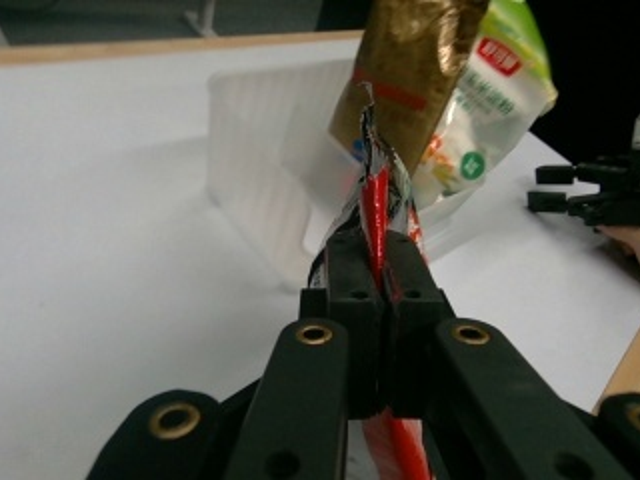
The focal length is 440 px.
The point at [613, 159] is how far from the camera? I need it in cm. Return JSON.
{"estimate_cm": 46.3}
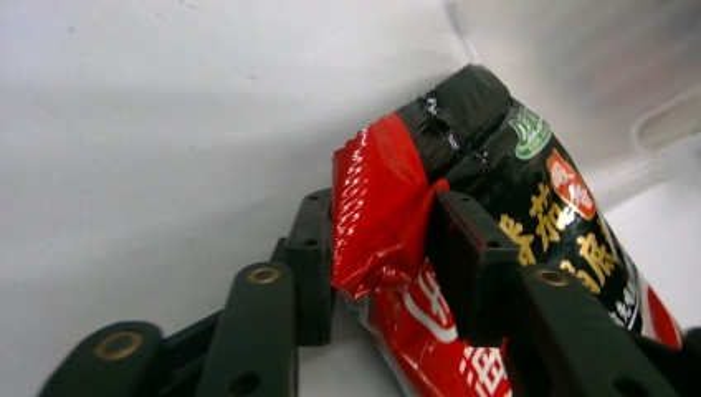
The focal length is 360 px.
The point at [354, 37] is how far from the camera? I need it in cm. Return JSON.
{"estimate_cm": 16.6}
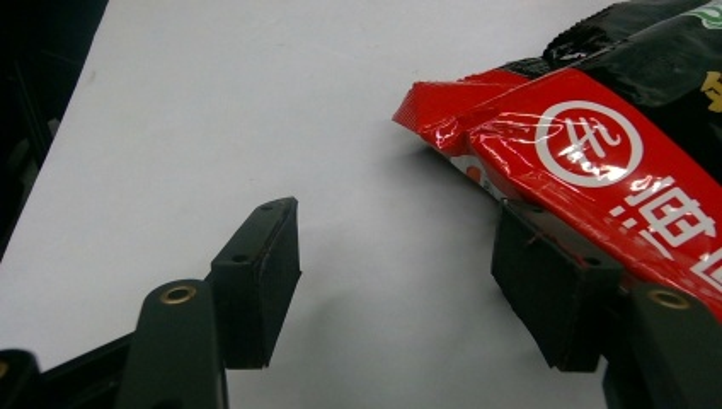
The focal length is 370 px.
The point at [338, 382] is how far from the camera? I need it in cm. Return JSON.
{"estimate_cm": 10.4}
